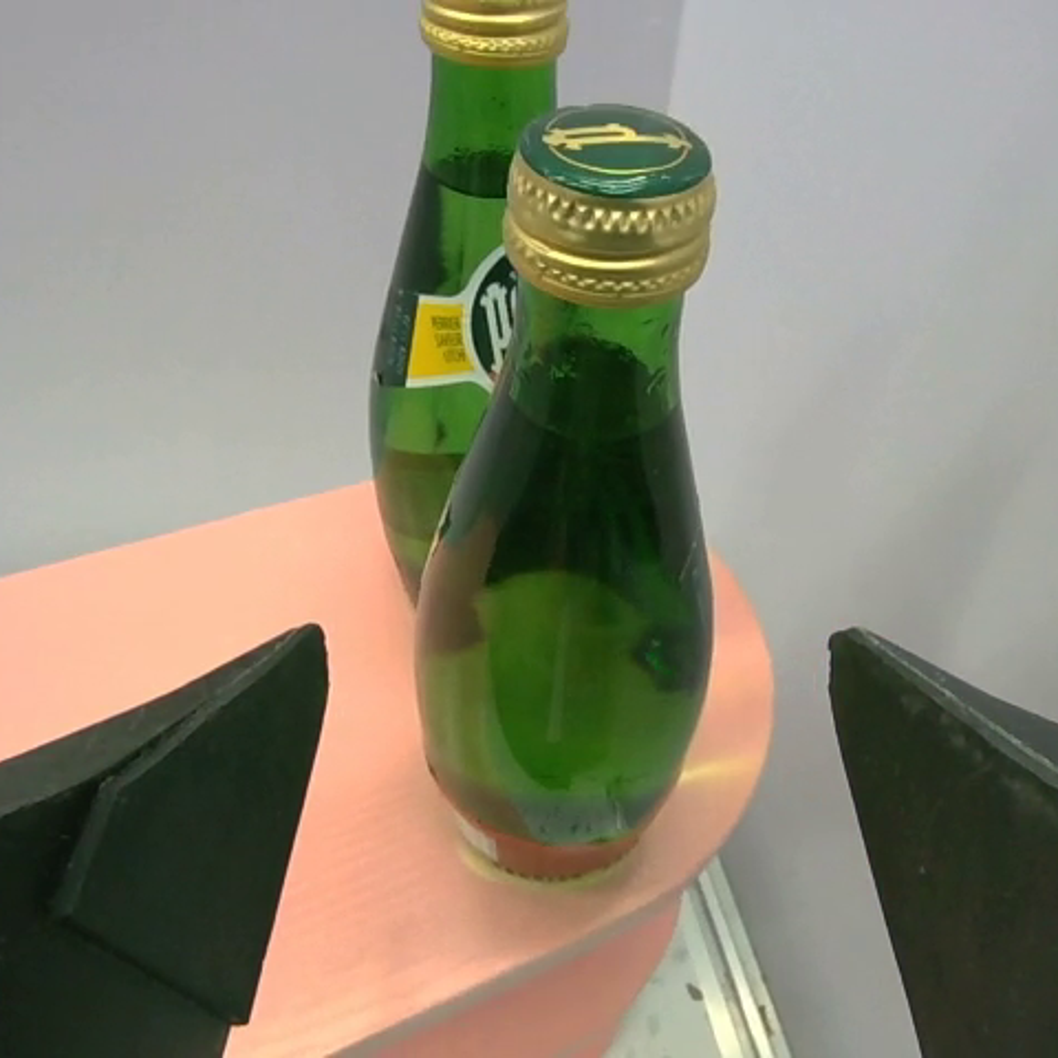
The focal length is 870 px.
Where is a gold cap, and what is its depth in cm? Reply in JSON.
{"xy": [613, 192], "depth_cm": 10.2}
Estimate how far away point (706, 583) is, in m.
0.167
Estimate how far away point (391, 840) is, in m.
0.234
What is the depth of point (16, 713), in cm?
25.0
